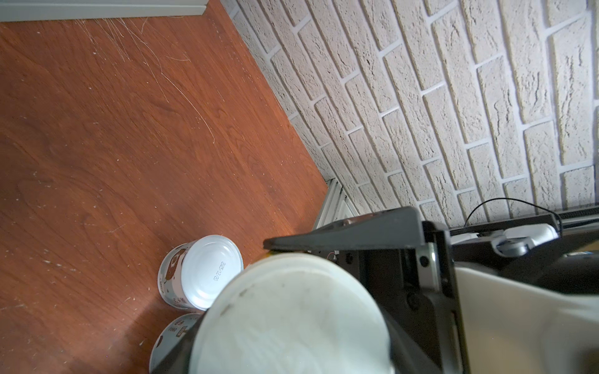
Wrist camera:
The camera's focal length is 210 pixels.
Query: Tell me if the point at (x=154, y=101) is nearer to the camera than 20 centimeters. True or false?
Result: False
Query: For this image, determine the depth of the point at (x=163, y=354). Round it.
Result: ~21 centimeters
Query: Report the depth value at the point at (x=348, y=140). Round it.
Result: ~59 centimeters
